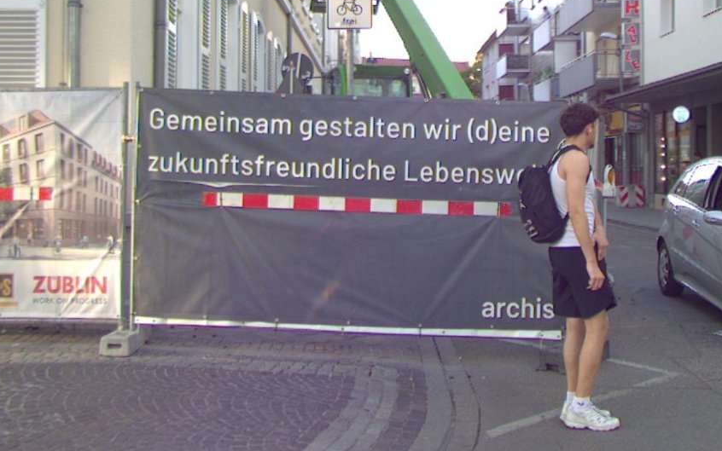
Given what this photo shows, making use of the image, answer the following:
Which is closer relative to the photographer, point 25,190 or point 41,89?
point 25,190

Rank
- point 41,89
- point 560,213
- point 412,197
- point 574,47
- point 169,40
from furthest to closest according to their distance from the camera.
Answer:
point 574,47
point 169,40
point 41,89
point 412,197
point 560,213

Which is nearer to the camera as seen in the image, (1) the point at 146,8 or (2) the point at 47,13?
(2) the point at 47,13

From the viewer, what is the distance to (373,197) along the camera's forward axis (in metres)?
6.54

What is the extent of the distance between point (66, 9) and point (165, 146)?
167 cm

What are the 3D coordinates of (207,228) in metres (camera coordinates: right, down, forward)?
(-1.19, 0.02, 6.61)

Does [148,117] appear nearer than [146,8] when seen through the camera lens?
Yes

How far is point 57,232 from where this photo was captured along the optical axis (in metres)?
6.71

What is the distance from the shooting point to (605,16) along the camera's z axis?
33814 millimetres

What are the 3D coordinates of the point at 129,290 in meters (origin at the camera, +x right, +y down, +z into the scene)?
(-1.89, 0.50, 7.00)

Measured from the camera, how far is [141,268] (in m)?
6.64

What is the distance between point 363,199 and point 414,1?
253 inches

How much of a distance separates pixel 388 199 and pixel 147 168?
1904 millimetres

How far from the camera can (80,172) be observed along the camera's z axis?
22.1 feet

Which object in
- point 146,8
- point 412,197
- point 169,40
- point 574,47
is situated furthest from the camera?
point 574,47

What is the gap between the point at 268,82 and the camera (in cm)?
1557

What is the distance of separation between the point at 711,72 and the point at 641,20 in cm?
982

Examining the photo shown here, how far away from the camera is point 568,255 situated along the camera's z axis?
500 centimetres

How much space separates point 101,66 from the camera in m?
7.22

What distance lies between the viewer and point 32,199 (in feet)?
21.9

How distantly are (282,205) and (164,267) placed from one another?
1030mm

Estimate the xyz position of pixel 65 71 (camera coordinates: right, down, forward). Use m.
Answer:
(-2.56, -1.29, 7.27)

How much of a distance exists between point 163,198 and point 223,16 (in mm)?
6296
